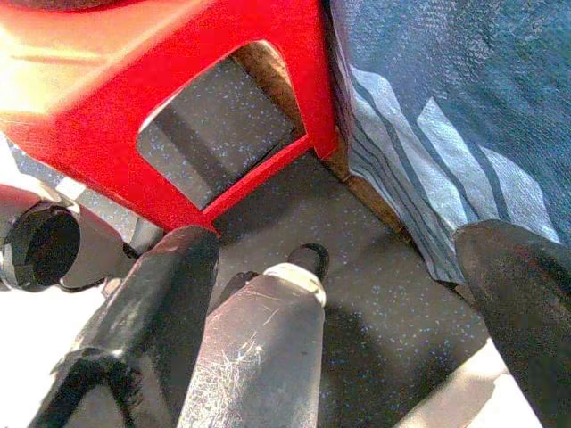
[request] Is the distance from the camera to the surface at (558, 324) smaller than the distance from the camera to the surface at (30, 267)?
[reply] yes
[request] Is the distance from the camera to the surface at (41, 243) smaller than the distance from the camera to the surface at (370, 44)?
[reply] no
[request] Is the distance from the camera to the surface at (524, 123) smaller than the distance from the camera to the surface at (288, 238)?
[reply] yes
[request] What's the length of the vector from the surface at (288, 238) to the surface at (30, 267)?
[reply] 39.0cm
[request] Say the depth of the surface at (456, 32).
[reply] 20.1cm
[request] Measure the straight-line distance from the surface at (524, 123) to the surface at (456, 32).
[reply] 6.5cm
